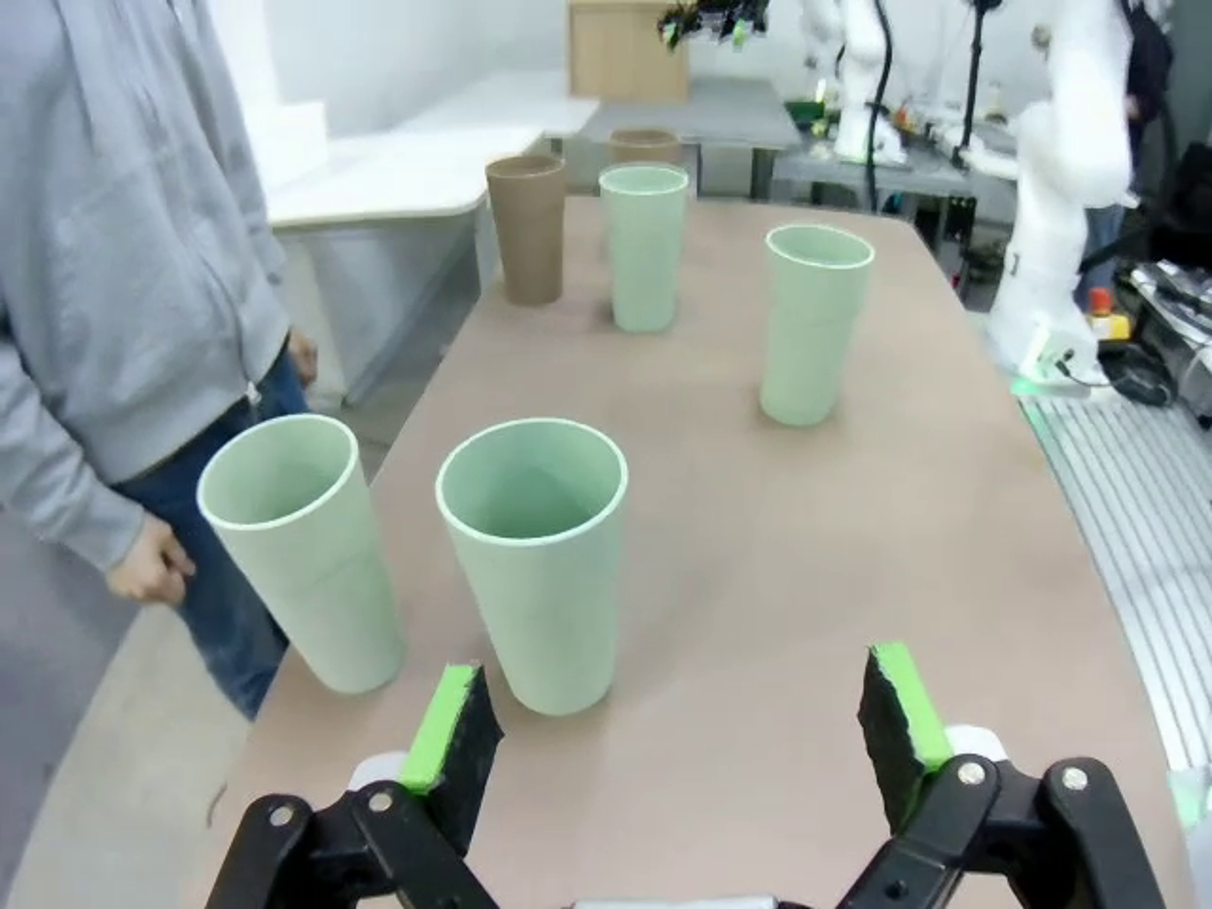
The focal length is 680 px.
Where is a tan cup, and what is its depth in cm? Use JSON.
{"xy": [527, 188], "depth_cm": 67.5}
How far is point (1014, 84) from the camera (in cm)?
275.4
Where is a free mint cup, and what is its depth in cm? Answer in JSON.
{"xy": [533, 491], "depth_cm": 36.5}
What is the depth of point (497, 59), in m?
3.087
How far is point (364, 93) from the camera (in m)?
1.997
